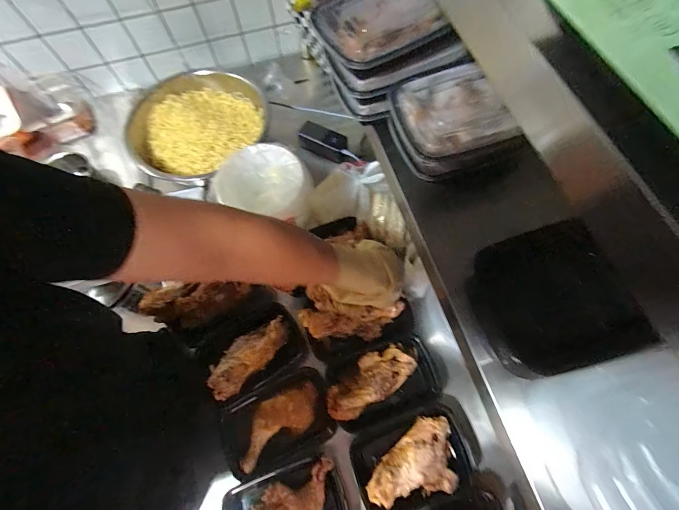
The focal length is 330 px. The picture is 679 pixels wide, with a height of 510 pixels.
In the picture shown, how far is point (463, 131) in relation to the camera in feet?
1.394

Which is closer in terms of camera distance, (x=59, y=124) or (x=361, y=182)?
(x=361, y=182)

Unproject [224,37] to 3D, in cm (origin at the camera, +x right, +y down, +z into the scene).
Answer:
(-35.6, -67.2, 101.0)

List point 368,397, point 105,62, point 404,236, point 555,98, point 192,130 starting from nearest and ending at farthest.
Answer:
point 555,98, point 368,397, point 404,236, point 192,130, point 105,62

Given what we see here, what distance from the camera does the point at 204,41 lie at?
100.3 cm

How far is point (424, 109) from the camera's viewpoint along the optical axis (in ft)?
1.440

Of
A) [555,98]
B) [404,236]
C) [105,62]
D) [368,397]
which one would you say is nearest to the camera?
[555,98]

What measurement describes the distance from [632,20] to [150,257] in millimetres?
417

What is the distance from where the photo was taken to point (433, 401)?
62.3 cm

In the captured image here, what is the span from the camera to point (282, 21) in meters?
1.012

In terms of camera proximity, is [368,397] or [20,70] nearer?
[368,397]

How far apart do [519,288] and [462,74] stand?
0.341 meters

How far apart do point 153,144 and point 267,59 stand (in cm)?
47.9

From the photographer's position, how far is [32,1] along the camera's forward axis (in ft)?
2.513

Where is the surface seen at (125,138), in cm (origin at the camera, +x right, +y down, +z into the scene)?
(-58.9, -32.1, 90.0)

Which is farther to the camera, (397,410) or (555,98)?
(397,410)

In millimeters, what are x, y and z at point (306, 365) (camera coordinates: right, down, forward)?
(-69, 229, 675)

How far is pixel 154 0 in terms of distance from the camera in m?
0.878

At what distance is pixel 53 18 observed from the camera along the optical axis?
0.818 meters

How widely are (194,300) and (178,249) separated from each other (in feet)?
1.086

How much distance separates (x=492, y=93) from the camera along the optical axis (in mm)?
439

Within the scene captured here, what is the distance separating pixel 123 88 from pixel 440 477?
4.378 ft

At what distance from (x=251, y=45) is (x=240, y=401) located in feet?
3.421
